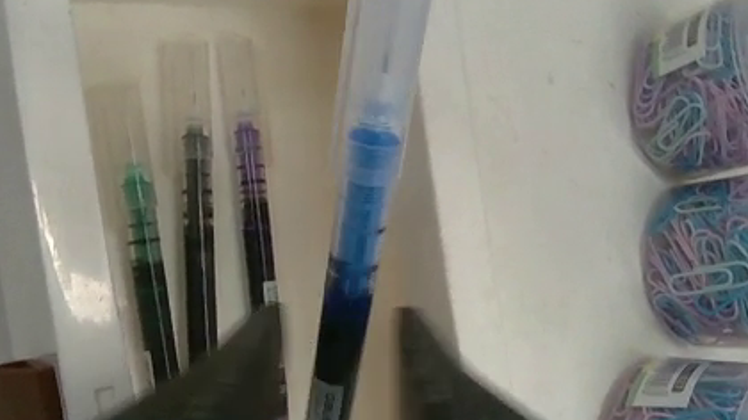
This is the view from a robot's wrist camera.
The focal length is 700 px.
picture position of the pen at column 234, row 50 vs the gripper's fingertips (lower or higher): higher
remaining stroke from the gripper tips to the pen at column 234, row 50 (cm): 11.9
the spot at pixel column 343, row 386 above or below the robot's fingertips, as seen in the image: below
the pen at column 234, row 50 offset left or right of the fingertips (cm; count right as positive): -4.0
